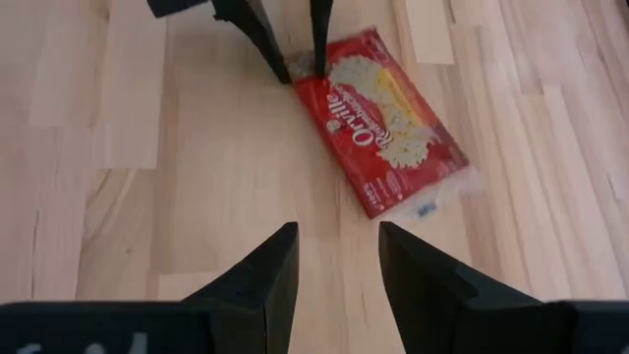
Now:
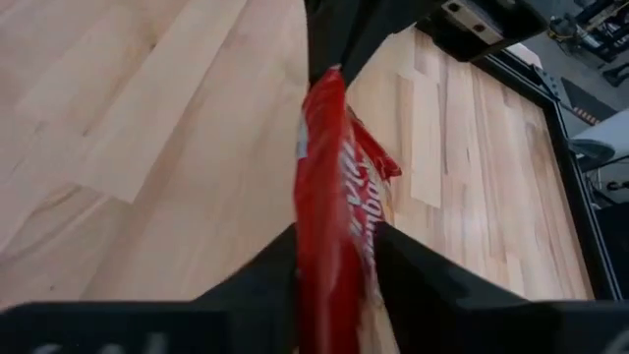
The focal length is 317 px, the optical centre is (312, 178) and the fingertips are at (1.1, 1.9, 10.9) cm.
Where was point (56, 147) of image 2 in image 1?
[76, 144]
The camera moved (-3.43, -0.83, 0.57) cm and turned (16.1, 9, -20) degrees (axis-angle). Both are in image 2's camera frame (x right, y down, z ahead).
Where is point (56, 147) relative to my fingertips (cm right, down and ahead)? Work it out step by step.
Same point in image 1: (76, 144)
Lens distortion: small
Without the rotation = (76, 144) rotated by (-16.1, -9, 20) degrees = (12, 136)
Shift in x = 12 - 56 = -44 px
Pixels from centre = 12 - 312 = -300 px
Depth = (focal length * move right - pixels from centre * move ahead) / shift = (317 * (-3.43) - (-300) * 0.57) / (-44) = (-1087.31 - (-171)) / (-44) = -916.31 / (-44) = 20.8 cm
Right of the camera: about -17.0 cm
Down from the camera: about -2.1 cm
From the fingertips = (right, down, depth) - fingertips = (-17.0, -2.1, 20.8) - (1.1, 1.9, 10.9) = (-18.1, -4.0, 9.9) cm
Would the fingertips close on that exact spot? no
